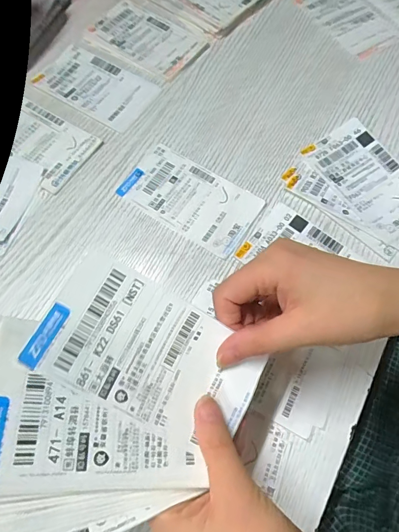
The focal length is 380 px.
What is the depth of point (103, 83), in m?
0.43
